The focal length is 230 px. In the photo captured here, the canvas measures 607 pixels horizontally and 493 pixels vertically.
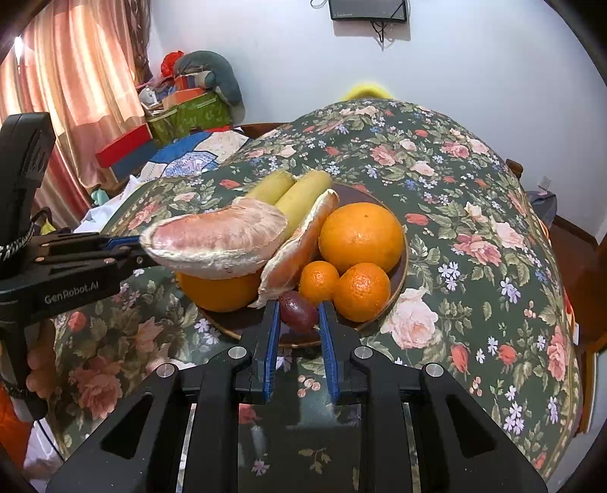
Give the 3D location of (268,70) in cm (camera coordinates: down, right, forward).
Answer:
(-115.0, -18.1, 116.2)

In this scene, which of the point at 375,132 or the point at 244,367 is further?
the point at 375,132

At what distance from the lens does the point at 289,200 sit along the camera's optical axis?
20.7cm

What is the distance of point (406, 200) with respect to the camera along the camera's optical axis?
25.8 centimetres

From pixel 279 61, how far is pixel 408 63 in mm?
758

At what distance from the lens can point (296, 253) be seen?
14.8 cm

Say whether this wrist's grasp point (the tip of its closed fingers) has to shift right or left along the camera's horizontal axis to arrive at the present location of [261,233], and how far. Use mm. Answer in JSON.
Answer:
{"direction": "left", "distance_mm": 21}

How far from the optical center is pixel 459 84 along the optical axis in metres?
0.762

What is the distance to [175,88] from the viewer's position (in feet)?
3.792

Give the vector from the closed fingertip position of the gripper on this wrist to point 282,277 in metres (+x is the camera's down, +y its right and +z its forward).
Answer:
(-0.021, -0.010, 0.012)

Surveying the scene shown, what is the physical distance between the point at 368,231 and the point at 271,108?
156.7 cm

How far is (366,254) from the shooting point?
151 millimetres

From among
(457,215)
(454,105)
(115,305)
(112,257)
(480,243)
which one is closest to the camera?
(112,257)

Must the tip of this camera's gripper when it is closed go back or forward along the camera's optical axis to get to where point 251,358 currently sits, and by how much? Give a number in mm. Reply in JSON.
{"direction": "back", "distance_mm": 53}

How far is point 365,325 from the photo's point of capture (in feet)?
0.456

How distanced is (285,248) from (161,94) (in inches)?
73.20

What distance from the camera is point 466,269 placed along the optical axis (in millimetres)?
168

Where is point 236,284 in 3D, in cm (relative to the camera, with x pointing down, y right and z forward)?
(2.0, -3.6, 13.9)

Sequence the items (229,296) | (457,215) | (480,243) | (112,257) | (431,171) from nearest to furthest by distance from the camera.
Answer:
(112,257), (229,296), (480,243), (457,215), (431,171)

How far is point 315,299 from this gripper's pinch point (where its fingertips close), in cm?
2.4

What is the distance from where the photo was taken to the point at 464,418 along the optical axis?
4.2 centimetres

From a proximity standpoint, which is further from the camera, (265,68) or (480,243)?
(265,68)

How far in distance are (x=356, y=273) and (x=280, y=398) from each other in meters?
0.090

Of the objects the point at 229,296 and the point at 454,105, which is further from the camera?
the point at 454,105

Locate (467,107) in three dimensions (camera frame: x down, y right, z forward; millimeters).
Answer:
(-775, 922, 831)

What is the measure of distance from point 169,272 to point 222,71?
156.7 cm

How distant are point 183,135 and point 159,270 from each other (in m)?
1.431
